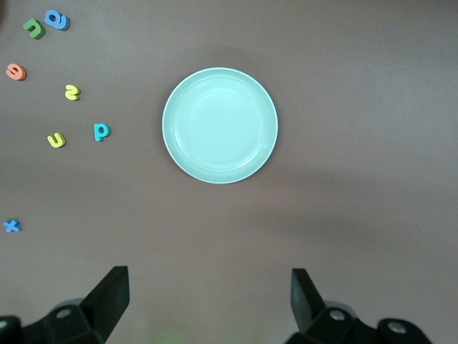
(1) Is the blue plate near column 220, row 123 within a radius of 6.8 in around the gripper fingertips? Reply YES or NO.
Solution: NO
